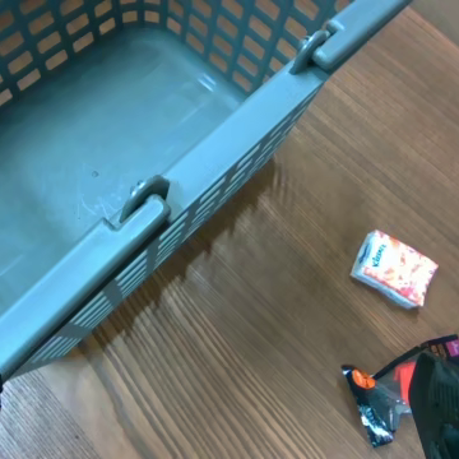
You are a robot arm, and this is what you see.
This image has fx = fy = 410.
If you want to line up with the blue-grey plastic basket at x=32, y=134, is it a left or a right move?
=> I'm going with left.
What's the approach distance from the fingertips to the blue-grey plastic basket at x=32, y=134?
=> 35.1 centimetres from the fingertips.
